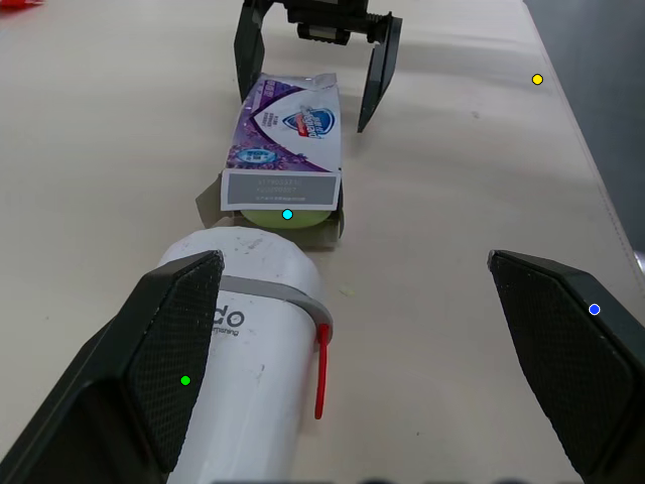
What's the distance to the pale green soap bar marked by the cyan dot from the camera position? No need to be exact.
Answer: 203 millimeters.
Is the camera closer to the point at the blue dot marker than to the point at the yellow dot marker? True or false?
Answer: True.
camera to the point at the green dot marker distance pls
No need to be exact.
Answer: 76 millimeters.
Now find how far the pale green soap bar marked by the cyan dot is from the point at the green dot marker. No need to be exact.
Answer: 133 millimeters.
